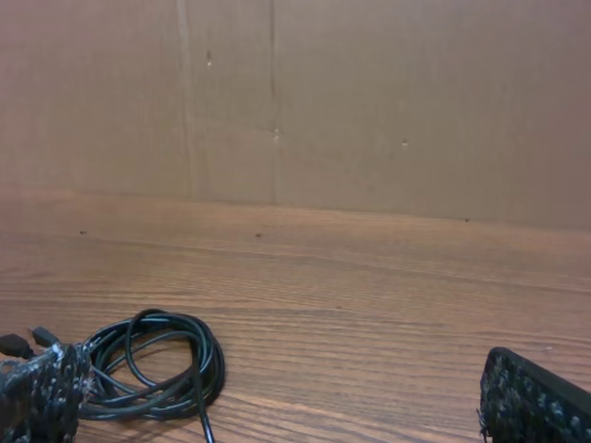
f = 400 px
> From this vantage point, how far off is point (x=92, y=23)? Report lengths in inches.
24 in.
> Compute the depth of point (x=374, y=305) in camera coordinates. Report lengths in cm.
42 cm.
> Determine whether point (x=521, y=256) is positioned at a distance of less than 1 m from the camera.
Yes.
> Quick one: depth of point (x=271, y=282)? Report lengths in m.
0.46 m.
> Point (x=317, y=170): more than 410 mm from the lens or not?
Yes.
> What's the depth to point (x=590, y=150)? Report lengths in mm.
535 mm.
